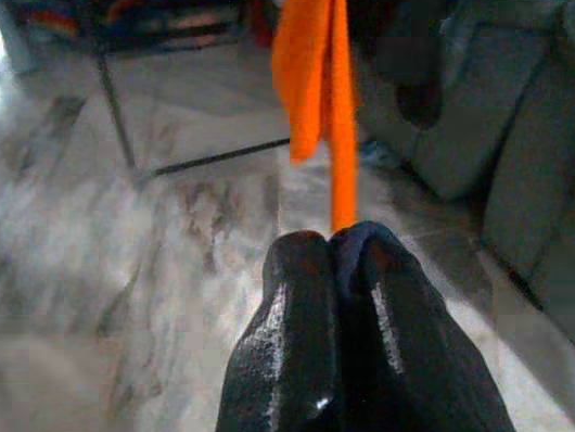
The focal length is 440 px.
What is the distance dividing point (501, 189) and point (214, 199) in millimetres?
642

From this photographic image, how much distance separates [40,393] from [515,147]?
940 millimetres

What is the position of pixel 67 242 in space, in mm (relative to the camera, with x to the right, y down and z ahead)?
(-471, 58, 974)

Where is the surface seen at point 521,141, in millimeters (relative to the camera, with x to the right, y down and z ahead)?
(423, -134, 781)

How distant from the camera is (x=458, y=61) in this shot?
856 millimetres

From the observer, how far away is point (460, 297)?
2.915 ft

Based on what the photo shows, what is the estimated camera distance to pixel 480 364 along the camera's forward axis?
6.2 cm

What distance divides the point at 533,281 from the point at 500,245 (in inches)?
3.81

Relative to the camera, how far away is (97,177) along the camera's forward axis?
1.124 meters

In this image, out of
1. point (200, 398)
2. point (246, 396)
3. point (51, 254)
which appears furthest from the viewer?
point (51, 254)

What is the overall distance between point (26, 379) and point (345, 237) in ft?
2.873

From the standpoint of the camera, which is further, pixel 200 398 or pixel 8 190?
pixel 8 190

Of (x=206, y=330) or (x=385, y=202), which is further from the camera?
(x=385, y=202)

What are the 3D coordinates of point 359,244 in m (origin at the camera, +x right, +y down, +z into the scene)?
(0.013, 0.005, 0.082)

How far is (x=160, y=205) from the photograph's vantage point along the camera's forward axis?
1.063m

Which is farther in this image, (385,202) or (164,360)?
(385,202)

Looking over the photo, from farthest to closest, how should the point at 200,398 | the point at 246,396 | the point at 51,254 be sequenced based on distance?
the point at 51,254, the point at 200,398, the point at 246,396

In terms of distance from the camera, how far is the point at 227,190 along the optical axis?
1.109 metres

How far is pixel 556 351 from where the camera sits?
2.680ft

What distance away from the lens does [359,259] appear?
0.079m

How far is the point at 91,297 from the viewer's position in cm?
88.2

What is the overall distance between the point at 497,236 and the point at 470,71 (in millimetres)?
334

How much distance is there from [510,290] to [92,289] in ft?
2.806
